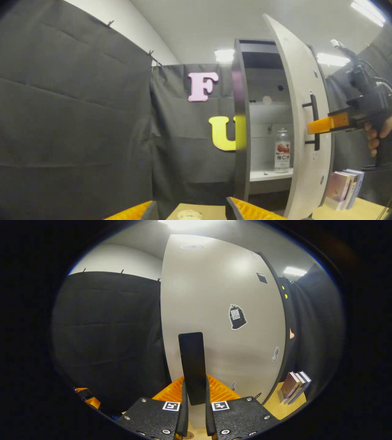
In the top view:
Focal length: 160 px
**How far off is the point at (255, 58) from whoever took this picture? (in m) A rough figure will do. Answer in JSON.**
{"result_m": 0.80}

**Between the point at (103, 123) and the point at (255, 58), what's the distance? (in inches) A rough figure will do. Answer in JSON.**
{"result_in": 42}

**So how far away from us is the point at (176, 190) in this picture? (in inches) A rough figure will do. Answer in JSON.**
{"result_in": 46}

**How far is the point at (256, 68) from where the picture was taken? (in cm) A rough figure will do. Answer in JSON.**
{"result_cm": 99}

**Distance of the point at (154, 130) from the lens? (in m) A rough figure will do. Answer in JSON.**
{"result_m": 1.41}

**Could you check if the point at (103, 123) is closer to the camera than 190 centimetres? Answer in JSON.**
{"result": true}

